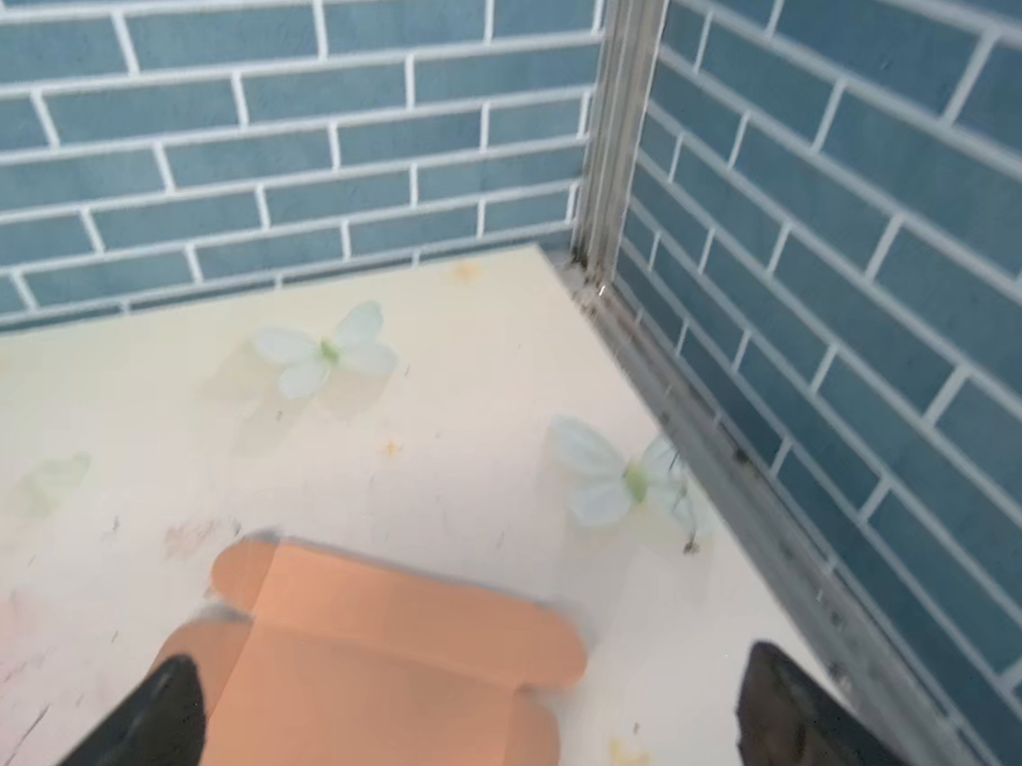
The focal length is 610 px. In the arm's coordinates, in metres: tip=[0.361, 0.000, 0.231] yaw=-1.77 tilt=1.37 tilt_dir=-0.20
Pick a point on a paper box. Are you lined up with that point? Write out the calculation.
Paper box: pixel (384, 736)
Going straight down, the gripper lands: below the image
Gap right in the image: about -0.034 m
Gap up in the image: about 0.074 m
Image right, in the arm's axes = (cos(yaw), sin(yaw)) = (cos(-1.77), sin(-1.77)) = (-0.198, -0.980)
Image up, in the arm's axes = (-sin(yaw), cos(yaw)) = (0.980, -0.198)
Move = gap right * image right + gap up * image up = -0.034 * (-0.198, -0.980) + 0.074 * (0.980, -0.198) = (0.079, 0.019) m
Target = tip + move = (0.361, 0.000) + (0.079, 0.019) = (0.440, 0.019) m
Length of the move = sqrt(0.079^2 + 0.019^2) = 0.081 m
Lined up (within 0.02 m)? 0.081 >= 0.02, so no
